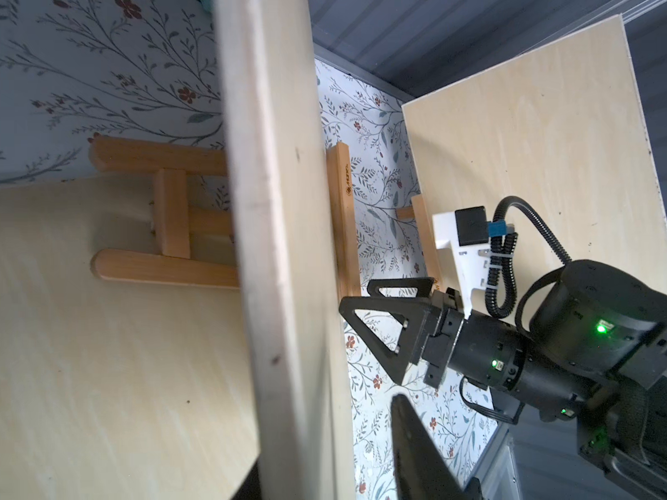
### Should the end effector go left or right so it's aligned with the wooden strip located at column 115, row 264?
left

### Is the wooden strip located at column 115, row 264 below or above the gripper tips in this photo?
above

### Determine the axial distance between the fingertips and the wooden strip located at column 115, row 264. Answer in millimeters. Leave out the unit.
93

